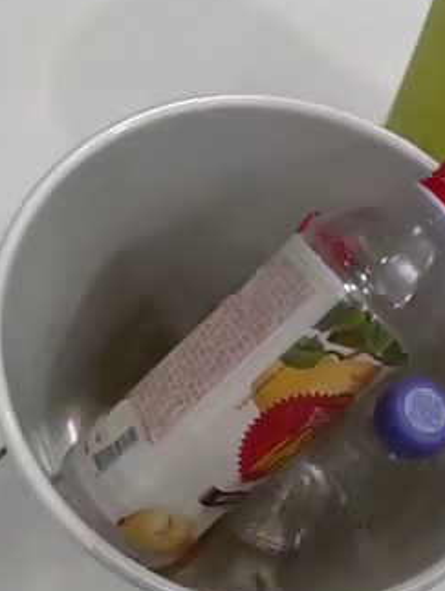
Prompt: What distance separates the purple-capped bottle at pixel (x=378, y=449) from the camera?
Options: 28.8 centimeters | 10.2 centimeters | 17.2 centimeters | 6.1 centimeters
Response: 28.8 centimeters

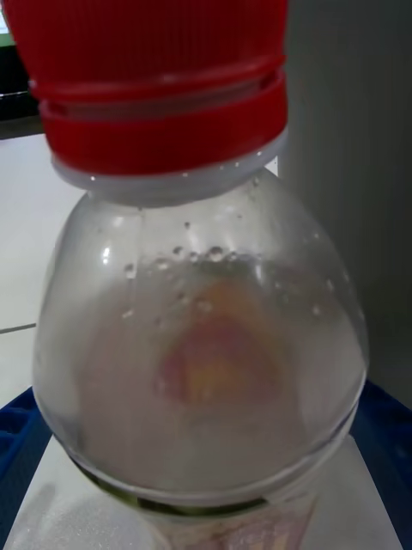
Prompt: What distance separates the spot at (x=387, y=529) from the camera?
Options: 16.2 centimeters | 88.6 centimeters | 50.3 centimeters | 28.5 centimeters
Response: 16.2 centimeters

